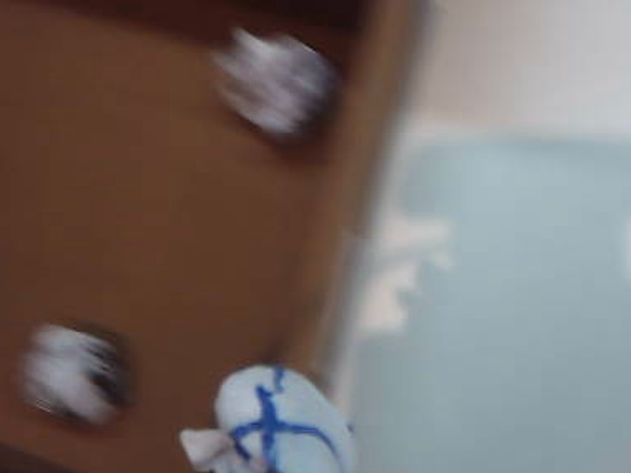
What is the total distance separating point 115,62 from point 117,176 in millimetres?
43

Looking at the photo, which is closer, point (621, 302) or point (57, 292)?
point (621, 302)

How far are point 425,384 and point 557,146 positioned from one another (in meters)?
0.092

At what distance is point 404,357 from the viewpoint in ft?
0.828

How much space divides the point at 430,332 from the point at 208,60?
0.413 ft

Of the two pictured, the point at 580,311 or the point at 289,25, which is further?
the point at 289,25

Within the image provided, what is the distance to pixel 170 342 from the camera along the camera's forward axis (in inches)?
10.49

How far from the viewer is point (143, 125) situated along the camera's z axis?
27.8cm

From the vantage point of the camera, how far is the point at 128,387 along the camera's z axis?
0.876ft

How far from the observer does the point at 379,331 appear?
255mm

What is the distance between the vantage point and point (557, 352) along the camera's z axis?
24.4 cm

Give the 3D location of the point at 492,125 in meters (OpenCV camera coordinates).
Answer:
(0.061, -0.038, 0.256)

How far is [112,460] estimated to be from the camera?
0.265m

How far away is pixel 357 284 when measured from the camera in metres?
0.258

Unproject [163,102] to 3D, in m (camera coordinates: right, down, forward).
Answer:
(-0.055, -0.049, 0.278)

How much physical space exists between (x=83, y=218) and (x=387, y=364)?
0.121 meters

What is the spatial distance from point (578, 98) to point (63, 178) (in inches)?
7.26

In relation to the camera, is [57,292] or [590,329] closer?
[590,329]

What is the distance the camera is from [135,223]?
27.4 cm

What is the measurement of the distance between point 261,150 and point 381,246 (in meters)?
0.055

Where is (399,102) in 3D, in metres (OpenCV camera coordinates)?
(0.029, -0.047, 0.262)
